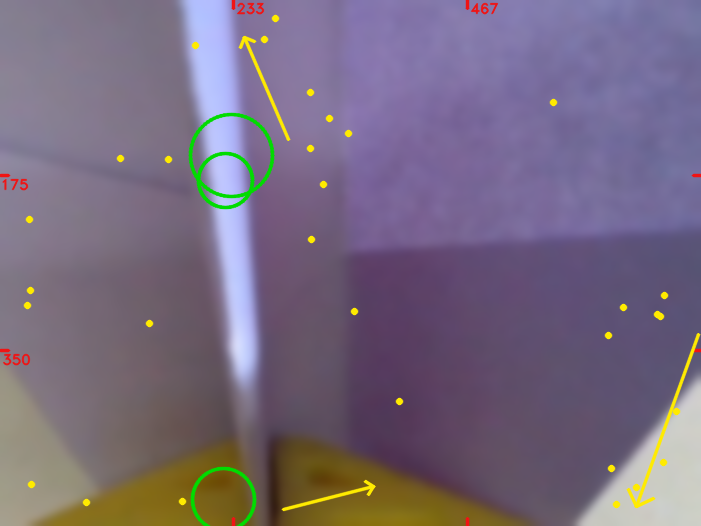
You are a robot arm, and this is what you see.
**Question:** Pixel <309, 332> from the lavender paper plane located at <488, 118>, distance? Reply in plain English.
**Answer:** Just about 0.032 m.

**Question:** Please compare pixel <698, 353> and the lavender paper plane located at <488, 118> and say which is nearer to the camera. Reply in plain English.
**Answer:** The lavender paper plane located at <488, 118> sits closer.

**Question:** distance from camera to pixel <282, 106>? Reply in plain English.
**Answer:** The camera is 0.079 m from pixel <282, 106>.

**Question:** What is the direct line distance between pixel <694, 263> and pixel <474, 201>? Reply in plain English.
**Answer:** 0.030 m or so.

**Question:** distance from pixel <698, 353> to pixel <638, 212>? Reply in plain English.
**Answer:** That's roughly 0.027 m.

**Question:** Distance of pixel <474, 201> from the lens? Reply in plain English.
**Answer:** Its depth is about 0.085 m.

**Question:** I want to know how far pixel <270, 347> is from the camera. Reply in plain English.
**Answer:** 0.090 m.

